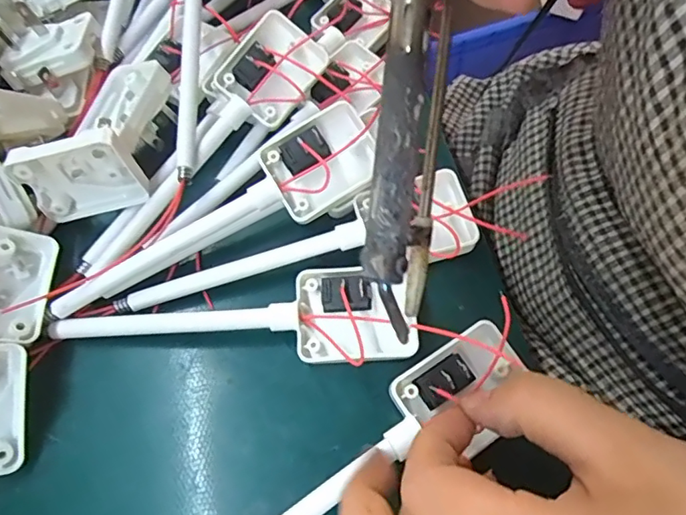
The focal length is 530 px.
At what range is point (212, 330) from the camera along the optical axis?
218 millimetres

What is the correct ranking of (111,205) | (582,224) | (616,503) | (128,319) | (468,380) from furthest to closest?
(582,224) > (111,205) > (128,319) > (468,380) > (616,503)

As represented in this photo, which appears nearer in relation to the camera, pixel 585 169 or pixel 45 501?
pixel 45 501

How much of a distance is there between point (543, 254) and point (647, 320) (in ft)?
0.23

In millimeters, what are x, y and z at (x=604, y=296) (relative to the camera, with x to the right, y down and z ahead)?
(131, 20, 267)

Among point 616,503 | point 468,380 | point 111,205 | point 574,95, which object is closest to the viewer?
point 616,503

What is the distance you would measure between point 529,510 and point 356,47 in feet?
0.77

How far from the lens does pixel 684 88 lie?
0.15 metres

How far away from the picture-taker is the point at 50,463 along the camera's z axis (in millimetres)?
210

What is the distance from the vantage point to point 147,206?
24.2 cm

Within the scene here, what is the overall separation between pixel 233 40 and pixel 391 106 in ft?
0.56

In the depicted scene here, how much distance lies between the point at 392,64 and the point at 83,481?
19.2cm

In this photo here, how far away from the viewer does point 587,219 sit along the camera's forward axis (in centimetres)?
27.5

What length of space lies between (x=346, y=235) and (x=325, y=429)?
0.264ft

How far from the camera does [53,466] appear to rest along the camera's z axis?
210mm

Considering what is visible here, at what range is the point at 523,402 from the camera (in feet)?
0.51

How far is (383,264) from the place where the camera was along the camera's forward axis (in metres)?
0.15

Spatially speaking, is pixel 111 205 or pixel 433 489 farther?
pixel 111 205

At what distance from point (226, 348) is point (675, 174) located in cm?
16.9

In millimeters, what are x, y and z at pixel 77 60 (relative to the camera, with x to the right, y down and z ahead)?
(-133, -98, 266)

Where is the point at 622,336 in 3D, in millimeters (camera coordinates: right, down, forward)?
(140, 40, 267)

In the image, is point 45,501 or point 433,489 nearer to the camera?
point 433,489

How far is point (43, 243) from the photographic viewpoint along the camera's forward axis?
230 mm
